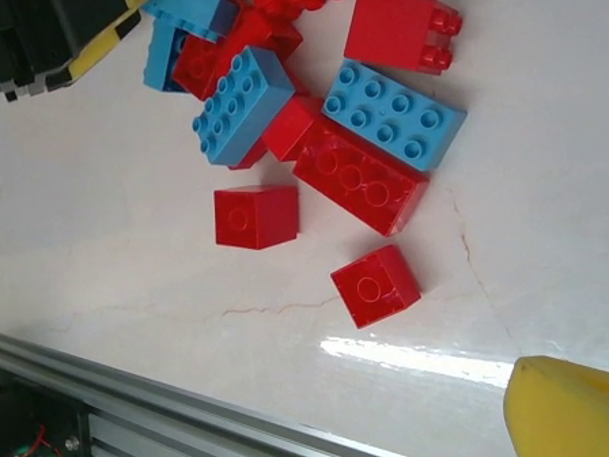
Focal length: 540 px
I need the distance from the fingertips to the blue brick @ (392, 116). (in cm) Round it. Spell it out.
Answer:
nineteen centimetres
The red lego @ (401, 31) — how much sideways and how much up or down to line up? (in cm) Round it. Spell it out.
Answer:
right: seven centimetres, up: three centimetres
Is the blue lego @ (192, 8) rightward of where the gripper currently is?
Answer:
no
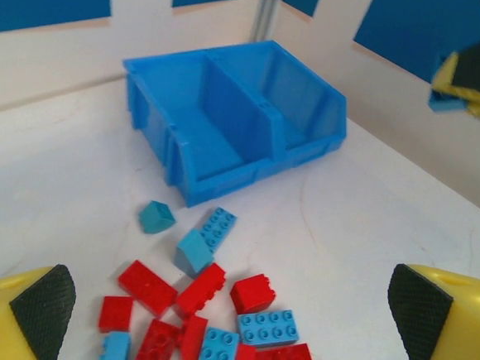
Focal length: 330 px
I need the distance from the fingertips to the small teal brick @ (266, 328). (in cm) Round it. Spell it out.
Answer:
thirty centimetres
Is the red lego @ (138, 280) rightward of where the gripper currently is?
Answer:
no
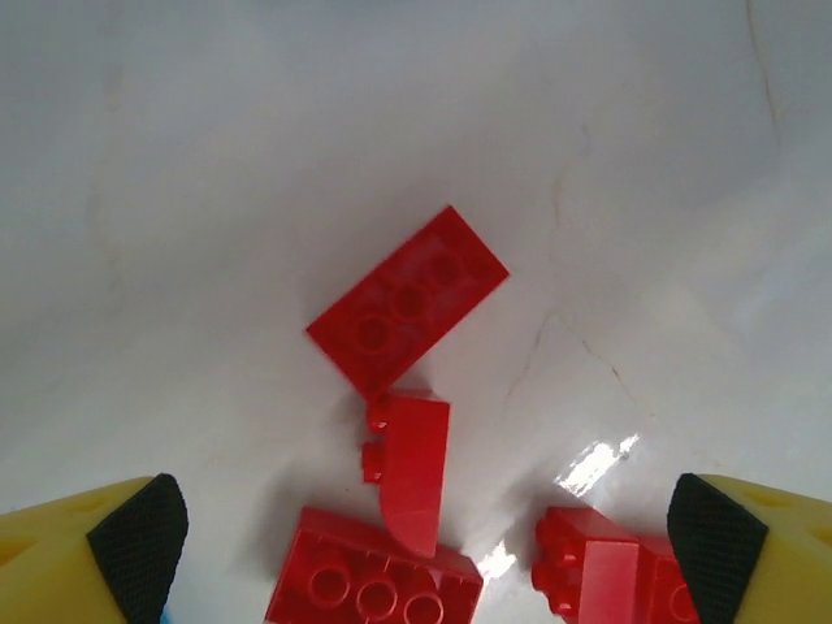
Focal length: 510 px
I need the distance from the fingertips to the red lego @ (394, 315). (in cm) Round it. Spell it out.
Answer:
eight centimetres
